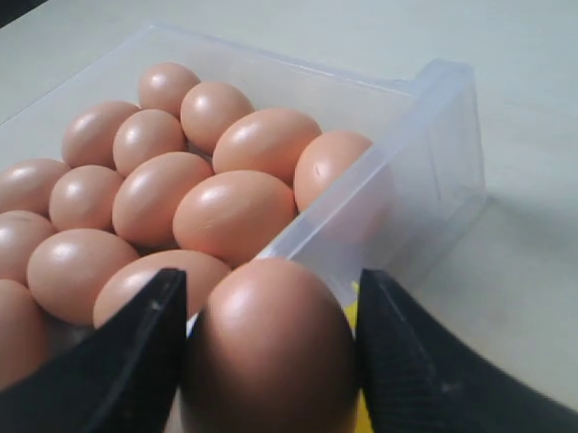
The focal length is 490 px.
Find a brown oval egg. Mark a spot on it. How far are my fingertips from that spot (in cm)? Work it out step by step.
Where the fingertips would meet: pixel (275, 304), depth ~ 12.0 cm
Brown oval egg: pixel (269, 345), depth ~ 9.7 cm
Forward = object depth - fingertip depth = 9.7 - 12.0 = -2.3 cm
Right of the fingertips ~ -0.1 cm
Down from the fingertips ~ 0.2 cm
Total distance = sqrt(forward**2 + right**2 + down**2) = sqrt((-2.3)**2 + (-0.1)**2 + 0.2**2) = 2.3 cm
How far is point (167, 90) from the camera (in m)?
0.319
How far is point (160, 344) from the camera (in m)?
0.094
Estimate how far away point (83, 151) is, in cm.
30.9
